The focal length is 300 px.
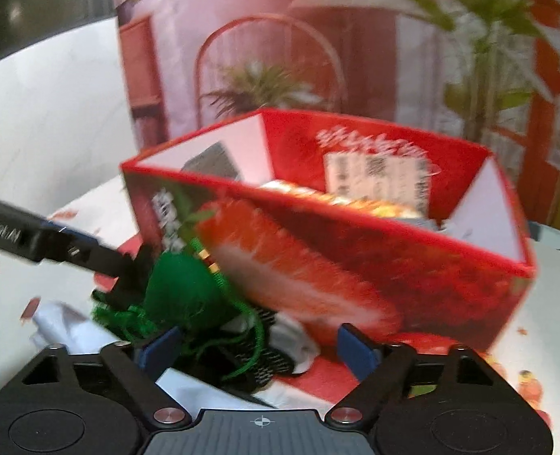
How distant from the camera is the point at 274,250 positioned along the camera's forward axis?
19.2 centimetres

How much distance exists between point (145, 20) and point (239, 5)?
367 mm

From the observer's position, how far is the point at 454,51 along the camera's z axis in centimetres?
45.9

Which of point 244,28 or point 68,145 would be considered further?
point 68,145

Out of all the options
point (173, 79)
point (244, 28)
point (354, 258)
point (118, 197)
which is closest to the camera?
point (354, 258)

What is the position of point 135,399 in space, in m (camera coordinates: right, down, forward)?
(-0.033, 0.039, 0.056)

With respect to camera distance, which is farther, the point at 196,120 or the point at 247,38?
the point at 196,120

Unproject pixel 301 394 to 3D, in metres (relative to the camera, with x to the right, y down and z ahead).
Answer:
(0.017, 0.124, 0.201)

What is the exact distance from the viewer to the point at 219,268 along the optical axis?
0.235 m

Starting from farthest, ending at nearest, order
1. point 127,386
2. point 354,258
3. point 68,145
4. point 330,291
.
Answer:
point 68,145
point 330,291
point 354,258
point 127,386

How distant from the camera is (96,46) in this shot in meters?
0.918

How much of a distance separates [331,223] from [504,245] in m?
0.122

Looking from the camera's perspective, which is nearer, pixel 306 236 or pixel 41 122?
pixel 306 236

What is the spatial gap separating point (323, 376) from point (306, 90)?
0.636 m

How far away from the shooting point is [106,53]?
0.957m

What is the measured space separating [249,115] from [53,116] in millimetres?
1071

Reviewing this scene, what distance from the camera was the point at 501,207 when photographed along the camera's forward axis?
194 millimetres

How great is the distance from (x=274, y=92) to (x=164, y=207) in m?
0.576

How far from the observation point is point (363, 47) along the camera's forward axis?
55.3cm

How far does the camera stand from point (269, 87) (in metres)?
0.706

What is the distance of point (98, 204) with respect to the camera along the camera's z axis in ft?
1.596

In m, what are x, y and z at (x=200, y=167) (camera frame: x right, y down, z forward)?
(-0.078, -0.061, 0.291)

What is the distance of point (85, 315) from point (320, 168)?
351 mm
